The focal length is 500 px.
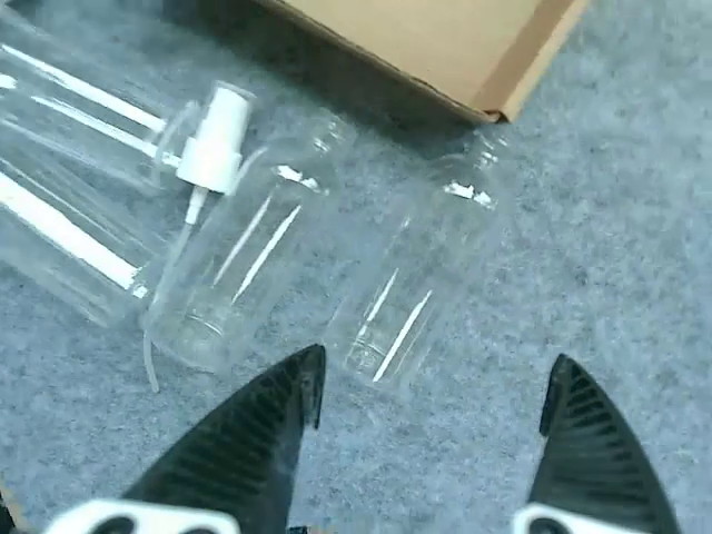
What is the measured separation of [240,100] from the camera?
7.75 inches

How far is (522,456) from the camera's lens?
0.244 meters

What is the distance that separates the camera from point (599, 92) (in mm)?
208

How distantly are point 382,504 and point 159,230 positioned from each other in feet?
0.557

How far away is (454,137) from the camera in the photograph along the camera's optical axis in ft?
0.694

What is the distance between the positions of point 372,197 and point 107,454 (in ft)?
0.583

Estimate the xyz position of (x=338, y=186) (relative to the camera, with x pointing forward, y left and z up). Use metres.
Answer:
(0.216, 0.013, 0.035)

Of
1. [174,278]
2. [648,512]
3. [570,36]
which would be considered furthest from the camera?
[174,278]

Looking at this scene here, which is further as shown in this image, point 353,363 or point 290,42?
point 353,363

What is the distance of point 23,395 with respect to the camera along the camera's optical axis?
0.777ft

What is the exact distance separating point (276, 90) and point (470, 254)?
108 mm

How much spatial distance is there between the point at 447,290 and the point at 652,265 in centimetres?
9.0

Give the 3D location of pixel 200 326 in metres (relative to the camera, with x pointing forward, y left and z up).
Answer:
(0.229, 0.077, -0.027)

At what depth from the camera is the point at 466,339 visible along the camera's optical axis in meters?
0.231

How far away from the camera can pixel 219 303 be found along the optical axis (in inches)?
8.94

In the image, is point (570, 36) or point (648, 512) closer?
point (648, 512)

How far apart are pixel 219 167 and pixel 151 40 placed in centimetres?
6.1

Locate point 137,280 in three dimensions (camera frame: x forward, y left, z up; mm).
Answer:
(225, 103, -6)

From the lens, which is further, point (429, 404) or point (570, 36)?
point (429, 404)

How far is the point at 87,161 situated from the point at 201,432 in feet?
0.551

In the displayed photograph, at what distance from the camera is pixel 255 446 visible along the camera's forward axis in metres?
0.093

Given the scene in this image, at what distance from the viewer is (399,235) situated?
22.0 centimetres

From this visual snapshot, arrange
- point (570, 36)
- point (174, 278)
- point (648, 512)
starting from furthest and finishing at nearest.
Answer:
point (174, 278)
point (570, 36)
point (648, 512)
